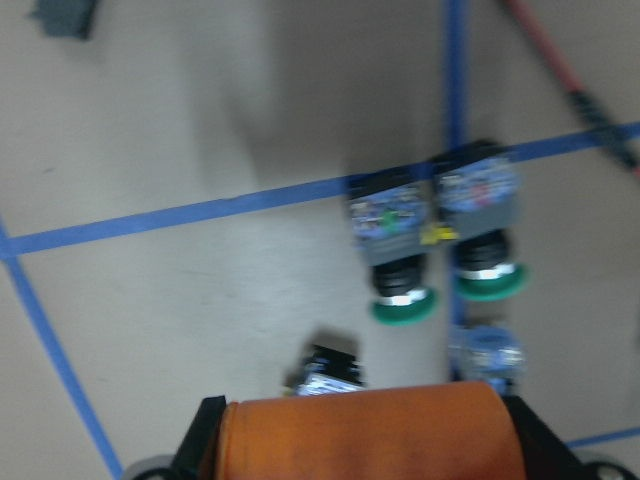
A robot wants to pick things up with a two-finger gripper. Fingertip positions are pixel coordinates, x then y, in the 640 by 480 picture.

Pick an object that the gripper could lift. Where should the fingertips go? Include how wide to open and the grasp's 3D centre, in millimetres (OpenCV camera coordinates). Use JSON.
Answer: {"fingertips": [[413, 152], [445, 295]], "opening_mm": 90, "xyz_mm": [59, -7, 255]}

